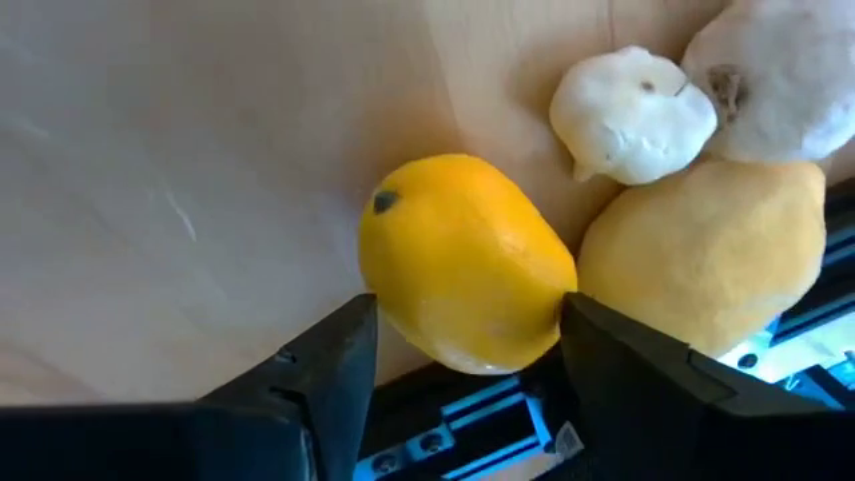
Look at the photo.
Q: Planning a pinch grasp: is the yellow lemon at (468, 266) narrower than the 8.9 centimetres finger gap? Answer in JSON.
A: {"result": true}
